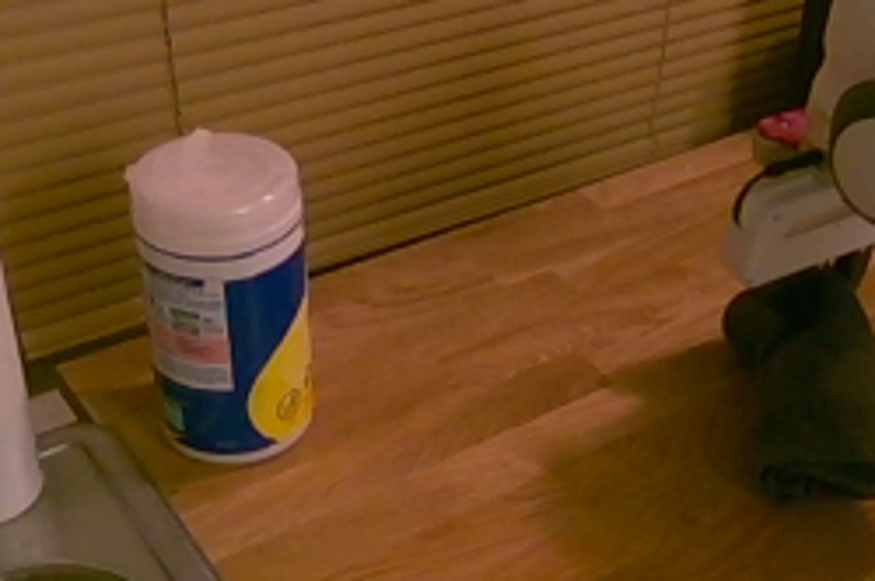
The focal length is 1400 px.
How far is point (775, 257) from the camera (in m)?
0.966
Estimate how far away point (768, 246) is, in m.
0.953
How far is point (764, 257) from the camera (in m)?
0.959
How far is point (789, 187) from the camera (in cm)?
94.1
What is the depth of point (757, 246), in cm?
94.8
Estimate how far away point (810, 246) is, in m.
0.979
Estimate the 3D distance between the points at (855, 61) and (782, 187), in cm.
10.3
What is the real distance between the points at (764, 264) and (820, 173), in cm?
7.3
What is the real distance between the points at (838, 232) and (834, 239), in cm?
0.6
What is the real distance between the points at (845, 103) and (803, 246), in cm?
18.3
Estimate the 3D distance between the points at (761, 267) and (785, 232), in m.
0.031
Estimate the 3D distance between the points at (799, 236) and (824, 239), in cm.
2.7
